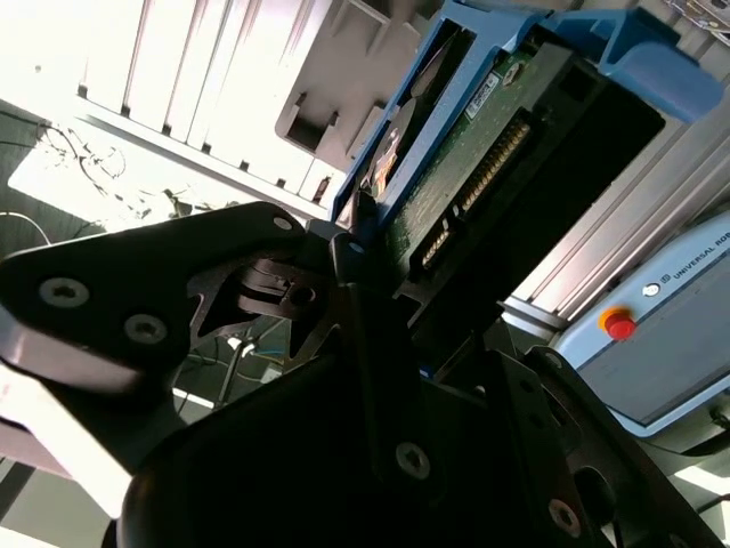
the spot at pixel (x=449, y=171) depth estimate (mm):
120
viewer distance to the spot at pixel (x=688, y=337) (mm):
532
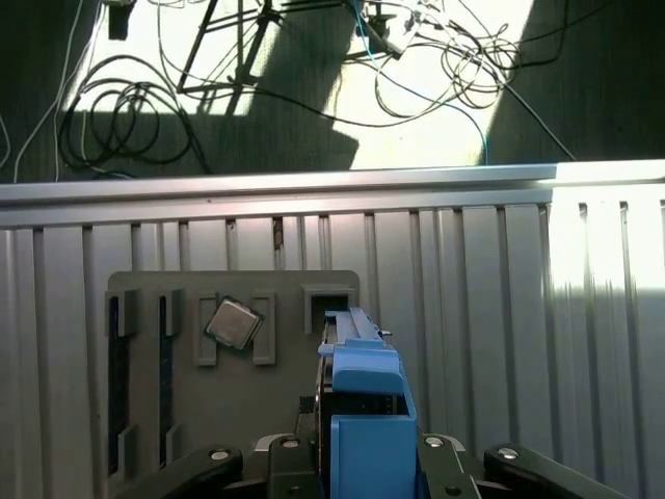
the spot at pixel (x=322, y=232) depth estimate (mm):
358
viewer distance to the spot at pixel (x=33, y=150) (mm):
1161
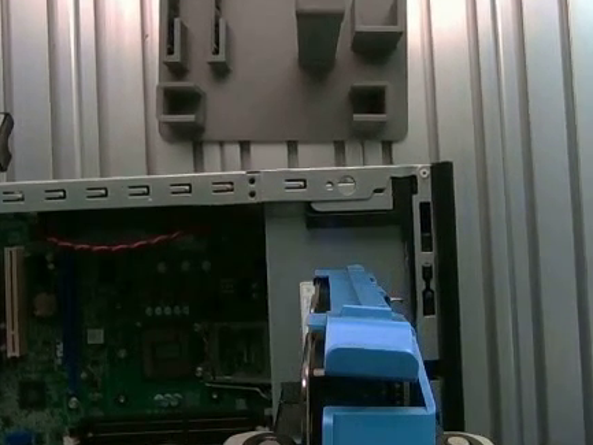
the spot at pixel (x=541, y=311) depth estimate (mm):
453
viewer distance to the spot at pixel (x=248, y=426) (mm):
439
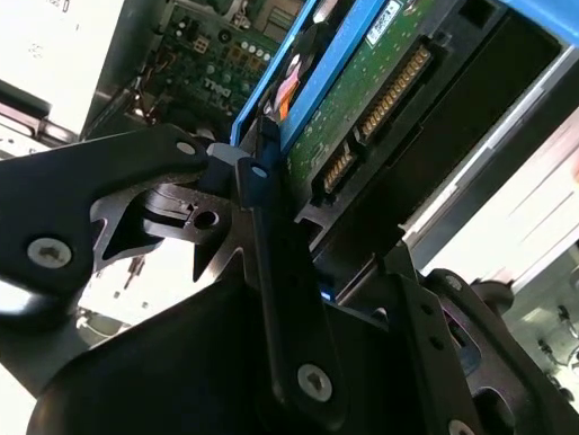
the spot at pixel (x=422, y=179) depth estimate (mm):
105
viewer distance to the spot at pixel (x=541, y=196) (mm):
506
